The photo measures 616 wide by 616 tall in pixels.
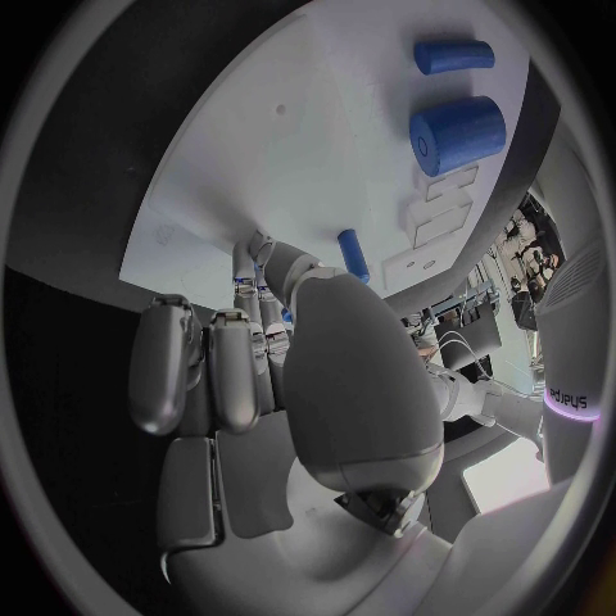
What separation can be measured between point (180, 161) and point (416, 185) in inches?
6.72

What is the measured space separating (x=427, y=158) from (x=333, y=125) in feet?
0.19

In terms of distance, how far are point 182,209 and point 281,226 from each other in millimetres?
74

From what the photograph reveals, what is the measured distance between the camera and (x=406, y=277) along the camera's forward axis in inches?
10.89

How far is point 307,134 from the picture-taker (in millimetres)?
77

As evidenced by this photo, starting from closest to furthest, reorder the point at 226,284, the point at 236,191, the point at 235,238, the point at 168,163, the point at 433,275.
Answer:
1. the point at 168,163
2. the point at 236,191
3. the point at 235,238
4. the point at 226,284
5. the point at 433,275

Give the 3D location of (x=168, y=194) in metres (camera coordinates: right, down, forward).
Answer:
(-0.082, -0.055, 0.078)

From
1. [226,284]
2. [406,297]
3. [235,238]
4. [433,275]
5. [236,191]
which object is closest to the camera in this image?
[236,191]

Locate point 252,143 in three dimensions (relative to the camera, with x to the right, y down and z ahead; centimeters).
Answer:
(-2.7, -7.0, 7.4)

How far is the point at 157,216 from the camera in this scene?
90 mm

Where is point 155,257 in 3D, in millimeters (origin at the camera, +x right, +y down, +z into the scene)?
(-129, -34, 117)

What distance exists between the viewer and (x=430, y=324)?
1.19m

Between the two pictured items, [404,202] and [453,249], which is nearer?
[404,202]

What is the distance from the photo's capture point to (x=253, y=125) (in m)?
0.07

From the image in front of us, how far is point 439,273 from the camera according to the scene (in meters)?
0.33

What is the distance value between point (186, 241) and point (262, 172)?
79 mm

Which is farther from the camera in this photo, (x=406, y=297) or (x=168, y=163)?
(x=406, y=297)

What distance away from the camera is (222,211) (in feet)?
0.34

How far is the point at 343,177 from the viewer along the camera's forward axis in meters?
0.10

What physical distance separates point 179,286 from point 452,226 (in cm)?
30.4

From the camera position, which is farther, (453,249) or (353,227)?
(453,249)

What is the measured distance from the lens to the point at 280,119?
0.222 feet

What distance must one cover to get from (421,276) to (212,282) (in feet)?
1.16
